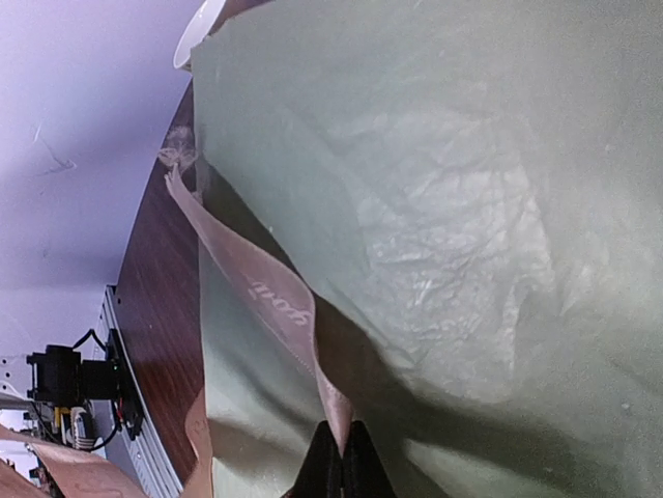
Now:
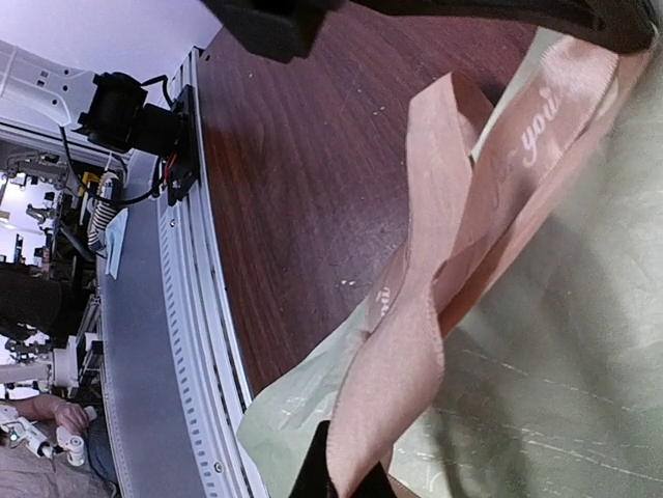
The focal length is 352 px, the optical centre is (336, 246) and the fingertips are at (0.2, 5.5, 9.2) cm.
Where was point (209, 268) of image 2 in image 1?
[176, 489]
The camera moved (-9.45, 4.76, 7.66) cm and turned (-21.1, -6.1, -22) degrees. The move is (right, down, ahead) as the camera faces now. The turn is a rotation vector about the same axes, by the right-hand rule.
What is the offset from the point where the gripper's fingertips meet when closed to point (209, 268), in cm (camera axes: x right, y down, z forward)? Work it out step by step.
In image 1: (176, 489)
Lens distortion: too large to triangulate
Depth ≈ 32.2 cm
Right of the camera ≈ -12.1 cm
Down from the camera ≈ 2.0 cm
Offset = (right, down, depth) - fingertips = (-12.1, 2.0, 32.2) - (0.2, 5.5, 9.2) = (-12.3, -3.5, 23.0) cm
Between the fingers? no
